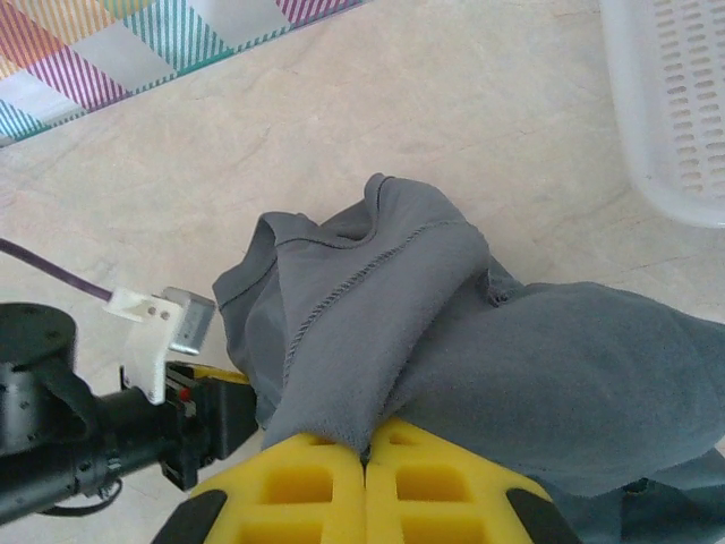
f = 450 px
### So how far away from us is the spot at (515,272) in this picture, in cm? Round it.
33 cm

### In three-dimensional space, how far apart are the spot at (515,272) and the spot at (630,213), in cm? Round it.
9 cm

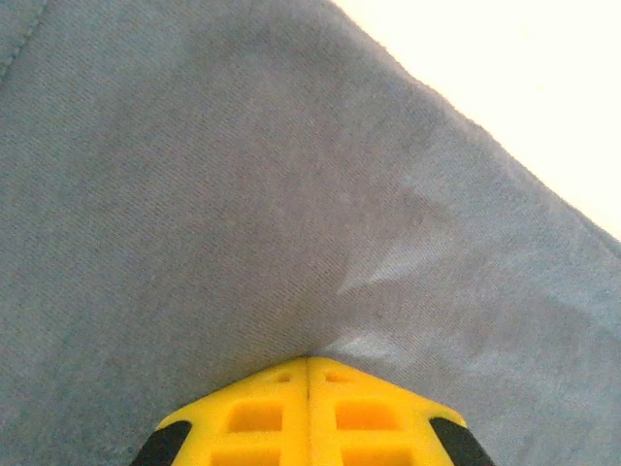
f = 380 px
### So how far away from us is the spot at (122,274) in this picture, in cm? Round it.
8 cm

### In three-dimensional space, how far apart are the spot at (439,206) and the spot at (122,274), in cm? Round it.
7 cm

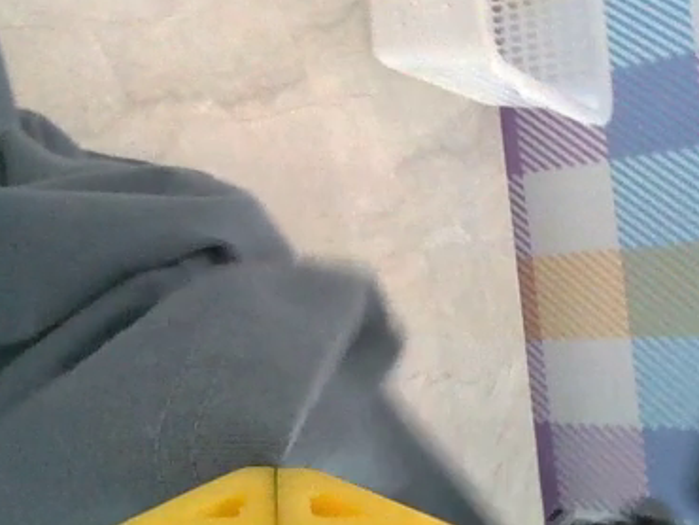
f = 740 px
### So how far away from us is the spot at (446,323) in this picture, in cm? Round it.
61 cm

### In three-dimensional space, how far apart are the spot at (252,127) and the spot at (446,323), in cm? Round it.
26 cm

